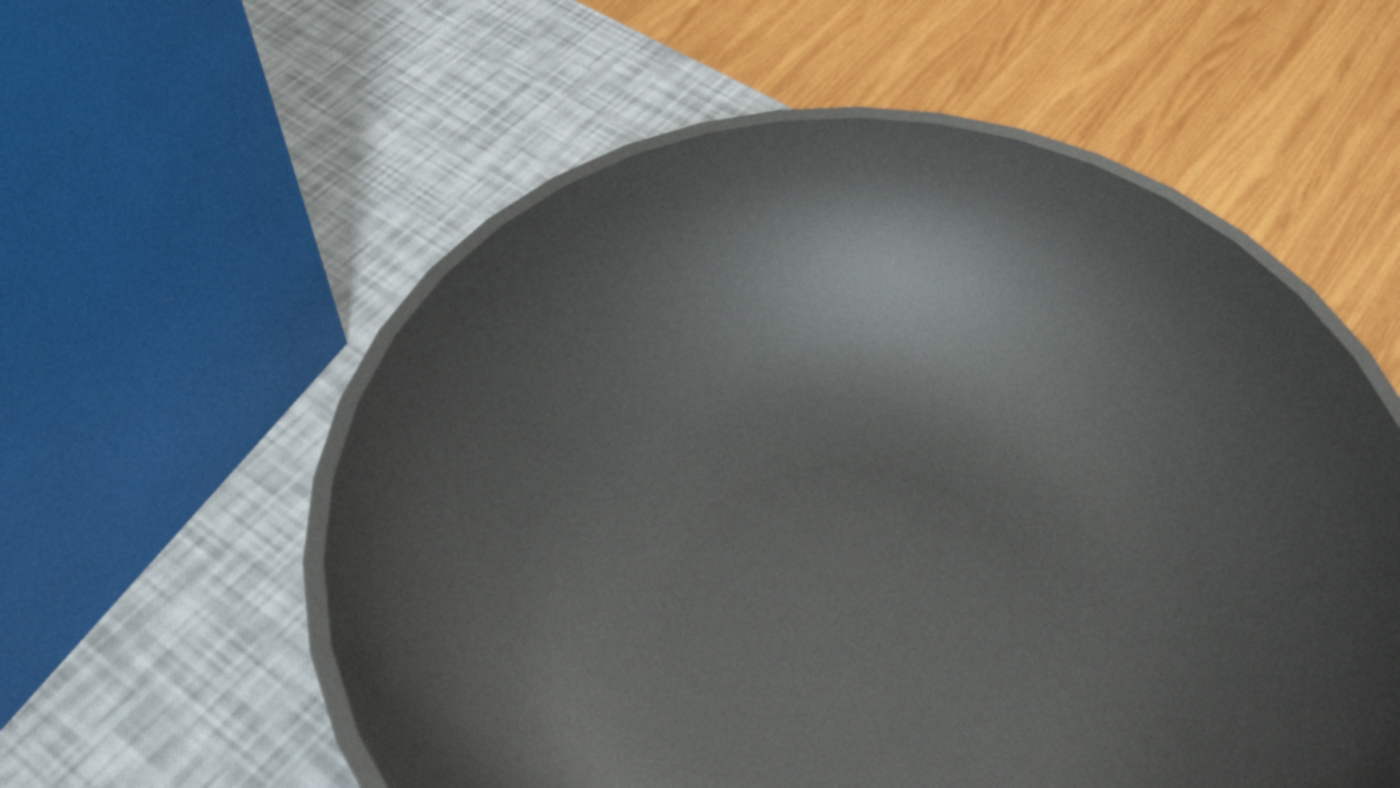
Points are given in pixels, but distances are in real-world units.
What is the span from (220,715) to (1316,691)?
0.579ft

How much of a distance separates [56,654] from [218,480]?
42mm

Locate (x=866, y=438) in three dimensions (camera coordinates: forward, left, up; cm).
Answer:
(27.8, -3.1, -0.8)

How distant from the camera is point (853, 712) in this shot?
24.4 cm

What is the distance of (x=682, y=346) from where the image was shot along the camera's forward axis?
0.28 m

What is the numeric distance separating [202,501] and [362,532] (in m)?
0.06

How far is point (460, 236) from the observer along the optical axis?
316 mm

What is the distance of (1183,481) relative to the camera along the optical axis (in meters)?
0.26

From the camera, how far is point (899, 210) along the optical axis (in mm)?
279

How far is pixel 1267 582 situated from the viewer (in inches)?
9.56

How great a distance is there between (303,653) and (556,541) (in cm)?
4.8

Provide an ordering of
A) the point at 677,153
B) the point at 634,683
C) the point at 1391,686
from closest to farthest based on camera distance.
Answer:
the point at 1391,686 < the point at 634,683 < the point at 677,153

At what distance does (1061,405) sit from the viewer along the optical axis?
0.27 meters

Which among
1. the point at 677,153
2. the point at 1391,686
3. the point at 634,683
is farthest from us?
the point at 677,153

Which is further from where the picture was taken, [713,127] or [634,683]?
[713,127]

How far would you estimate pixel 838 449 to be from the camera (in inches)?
10.88

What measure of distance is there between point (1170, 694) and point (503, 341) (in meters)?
0.13

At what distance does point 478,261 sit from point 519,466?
3.7 cm

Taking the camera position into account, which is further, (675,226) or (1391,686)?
(675,226)

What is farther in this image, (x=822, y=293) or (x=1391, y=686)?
(x=822, y=293)

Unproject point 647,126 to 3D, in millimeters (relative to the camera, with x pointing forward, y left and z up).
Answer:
(336, 12, 61)

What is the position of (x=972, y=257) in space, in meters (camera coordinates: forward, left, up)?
(0.279, -0.051, 0.026)

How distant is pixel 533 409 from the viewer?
0.27 metres
